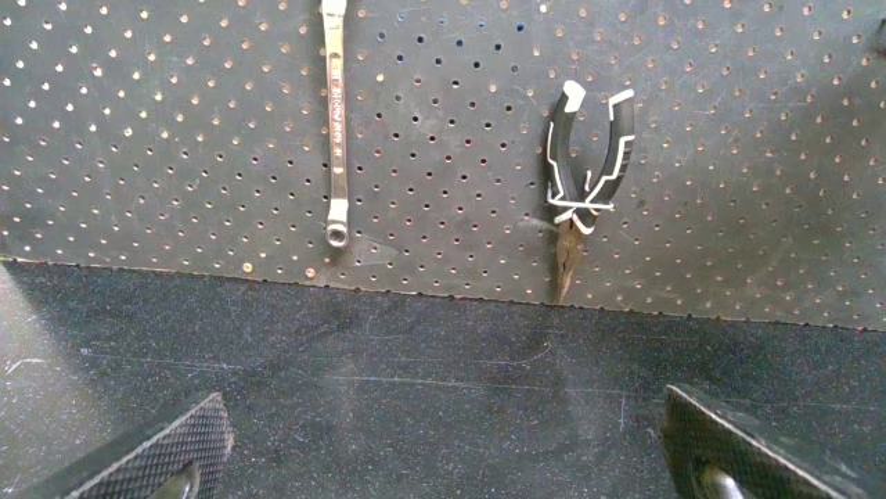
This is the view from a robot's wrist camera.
How far forward is the wrench at 334,125, measured from the fingertips along where the gripper points? Report lengths in mm. -> around 242 mm
to reach the wrench at 334,125 do the jaws go right? -> no
If I want the jaws centered on the wrench at 334,125 vertically in the wrist view, how far up or down do I go? Report lengths in mm. -> up: 13 mm
